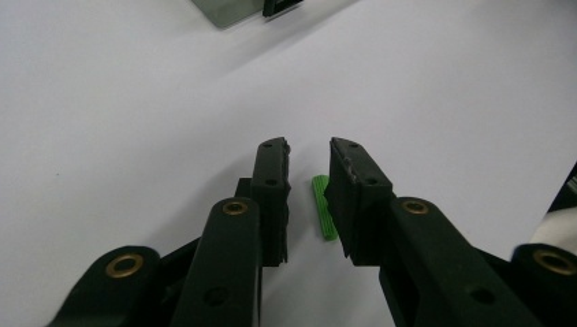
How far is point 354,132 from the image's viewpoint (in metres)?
0.139

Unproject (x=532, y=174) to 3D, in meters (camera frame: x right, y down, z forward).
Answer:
(0.125, 0.006, 0.151)

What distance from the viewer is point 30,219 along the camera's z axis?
0.099 metres

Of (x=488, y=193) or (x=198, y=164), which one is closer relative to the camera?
(x=198, y=164)

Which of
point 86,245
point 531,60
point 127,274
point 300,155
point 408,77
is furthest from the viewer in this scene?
point 531,60

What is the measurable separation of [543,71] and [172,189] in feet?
0.747

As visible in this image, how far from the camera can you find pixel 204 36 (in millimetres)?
142

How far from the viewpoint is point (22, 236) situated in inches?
3.79

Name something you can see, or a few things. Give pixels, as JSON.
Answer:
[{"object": "box", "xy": [224, 11]}]

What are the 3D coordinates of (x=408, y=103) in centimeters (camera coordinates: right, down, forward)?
(6.2, -3.1, 15.2)

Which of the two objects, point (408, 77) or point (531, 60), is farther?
point (531, 60)

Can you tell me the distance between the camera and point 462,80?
168 millimetres

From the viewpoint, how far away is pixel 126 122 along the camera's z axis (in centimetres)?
11.8

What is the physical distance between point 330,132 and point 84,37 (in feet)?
0.381

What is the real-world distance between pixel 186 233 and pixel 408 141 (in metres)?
0.107

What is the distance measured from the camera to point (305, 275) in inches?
4.31

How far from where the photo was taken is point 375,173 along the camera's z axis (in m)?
0.081
